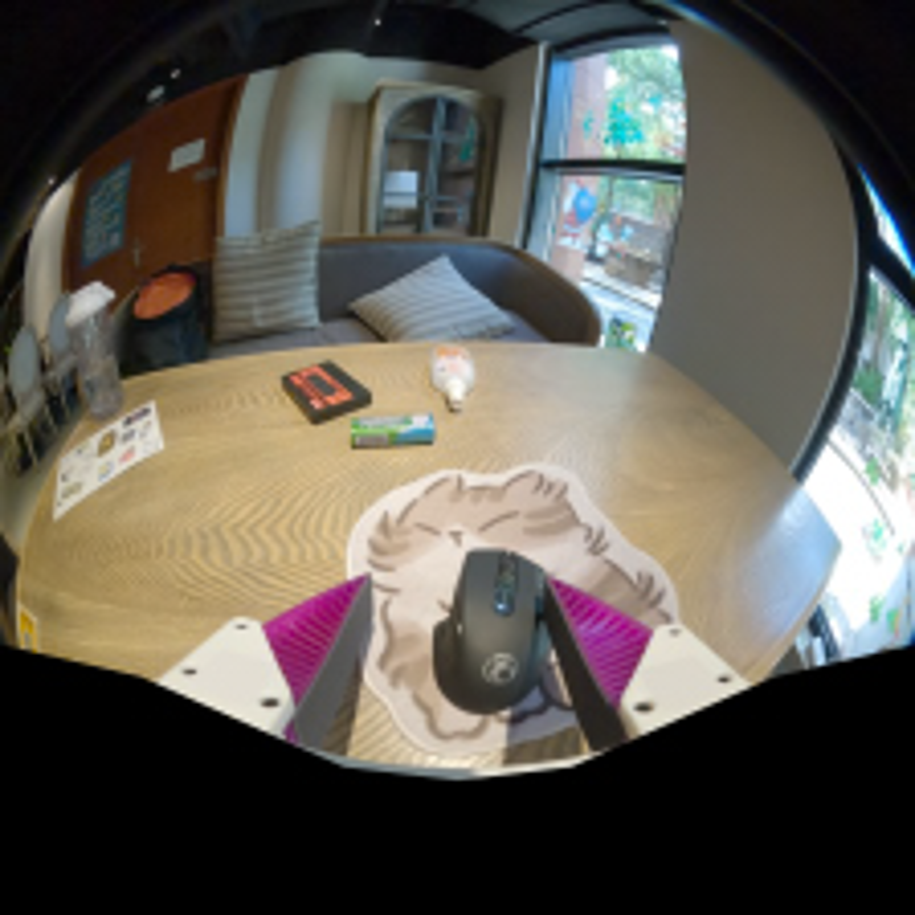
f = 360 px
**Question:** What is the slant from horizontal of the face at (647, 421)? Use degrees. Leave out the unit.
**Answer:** 0

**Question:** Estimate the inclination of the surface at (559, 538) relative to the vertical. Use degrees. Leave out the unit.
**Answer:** 89

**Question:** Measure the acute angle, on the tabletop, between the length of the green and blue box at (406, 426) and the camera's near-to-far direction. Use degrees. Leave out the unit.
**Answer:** 73

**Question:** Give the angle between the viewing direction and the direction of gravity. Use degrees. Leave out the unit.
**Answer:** 51

